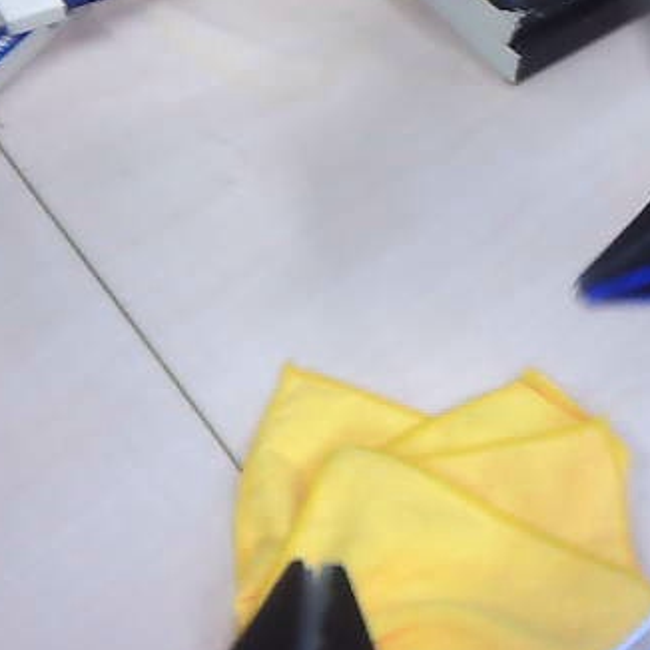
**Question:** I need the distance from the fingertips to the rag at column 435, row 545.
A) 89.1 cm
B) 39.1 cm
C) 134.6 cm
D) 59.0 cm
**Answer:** B

